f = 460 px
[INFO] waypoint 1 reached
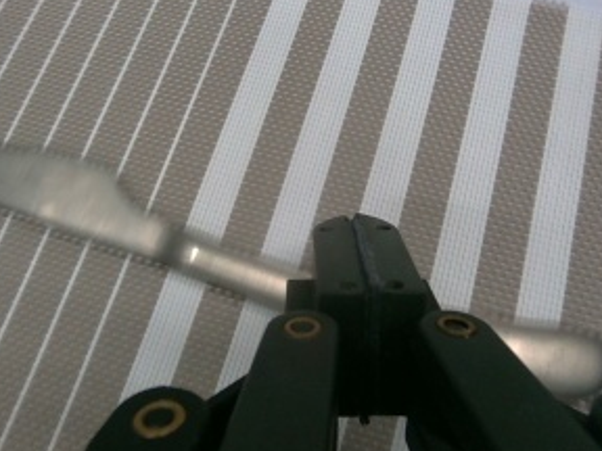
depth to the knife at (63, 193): 13 centimeters
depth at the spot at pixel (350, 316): 8 centimeters
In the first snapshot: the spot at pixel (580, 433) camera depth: 5 centimeters
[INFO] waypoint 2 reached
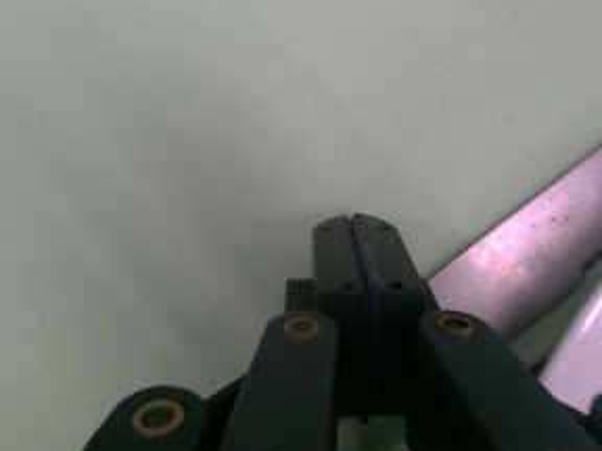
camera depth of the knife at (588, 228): 10 centimeters
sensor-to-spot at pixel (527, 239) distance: 10 centimeters
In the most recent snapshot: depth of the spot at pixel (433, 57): 11 centimeters
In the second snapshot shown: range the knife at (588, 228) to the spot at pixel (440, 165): 4 centimeters
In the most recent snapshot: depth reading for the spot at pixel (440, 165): 11 centimeters
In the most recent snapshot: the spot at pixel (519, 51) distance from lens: 10 centimeters
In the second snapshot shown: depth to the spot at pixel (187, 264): 12 centimeters
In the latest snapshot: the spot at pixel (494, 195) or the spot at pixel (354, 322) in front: the spot at pixel (354, 322)
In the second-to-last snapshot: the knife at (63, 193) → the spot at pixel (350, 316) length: 10 centimeters
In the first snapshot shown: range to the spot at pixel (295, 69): 14 centimeters
